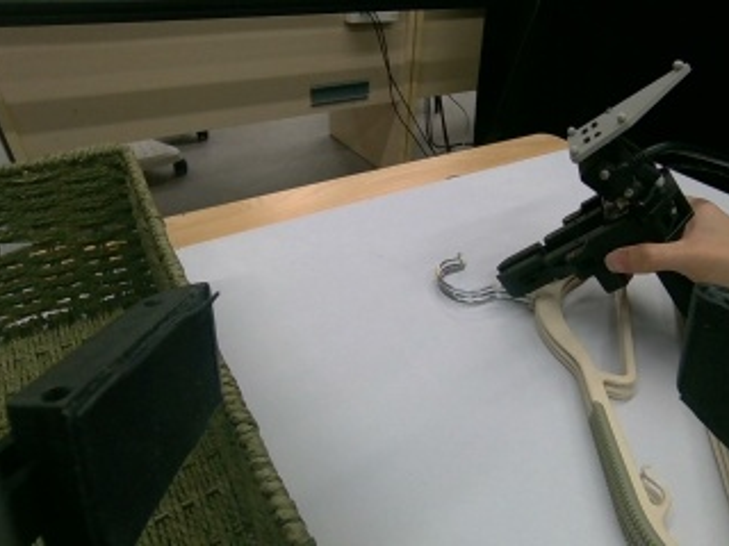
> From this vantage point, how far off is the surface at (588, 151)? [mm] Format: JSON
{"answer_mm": 316}
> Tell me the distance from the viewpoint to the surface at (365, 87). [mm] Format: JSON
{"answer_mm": 1626}
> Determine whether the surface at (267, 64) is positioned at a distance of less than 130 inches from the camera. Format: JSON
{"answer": true}
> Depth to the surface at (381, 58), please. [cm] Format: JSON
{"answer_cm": 159.8}
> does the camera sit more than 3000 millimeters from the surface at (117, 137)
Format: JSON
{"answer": false}
